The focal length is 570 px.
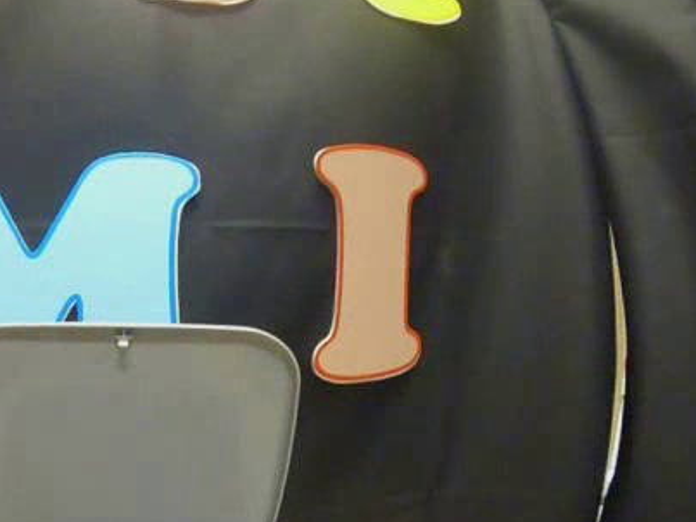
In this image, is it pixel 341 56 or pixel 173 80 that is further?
pixel 341 56

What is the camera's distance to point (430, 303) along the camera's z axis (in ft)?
2.19

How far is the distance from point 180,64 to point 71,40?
0.13 m

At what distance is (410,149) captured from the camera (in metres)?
0.67

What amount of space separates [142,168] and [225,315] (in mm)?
189

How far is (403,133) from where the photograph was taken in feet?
2.20

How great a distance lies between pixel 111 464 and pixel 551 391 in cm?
60.4

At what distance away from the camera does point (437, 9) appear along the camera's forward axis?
0.74 meters

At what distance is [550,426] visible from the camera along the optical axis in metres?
0.69

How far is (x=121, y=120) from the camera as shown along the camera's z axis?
20.76 inches

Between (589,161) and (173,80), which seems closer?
(173,80)

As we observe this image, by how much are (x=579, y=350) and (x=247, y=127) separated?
53.9 centimetres

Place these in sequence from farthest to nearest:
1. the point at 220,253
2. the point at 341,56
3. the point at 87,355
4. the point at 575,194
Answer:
the point at 575,194 → the point at 341,56 → the point at 220,253 → the point at 87,355

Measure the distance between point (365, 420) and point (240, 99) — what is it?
43.4cm

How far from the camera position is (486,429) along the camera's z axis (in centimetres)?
67.9

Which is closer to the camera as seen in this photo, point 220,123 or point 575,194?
point 220,123

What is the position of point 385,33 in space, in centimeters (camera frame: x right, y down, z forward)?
(7.7, -34.5, 69.8)

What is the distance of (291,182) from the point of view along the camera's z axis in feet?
1.94

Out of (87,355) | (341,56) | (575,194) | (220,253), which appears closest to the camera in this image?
(87,355)

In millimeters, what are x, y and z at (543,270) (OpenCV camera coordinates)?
(269, 7, 718)

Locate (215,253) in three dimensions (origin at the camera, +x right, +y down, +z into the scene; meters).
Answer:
(-0.133, -0.009, 0.541)

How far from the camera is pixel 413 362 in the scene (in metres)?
0.65

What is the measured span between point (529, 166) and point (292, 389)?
1.878ft
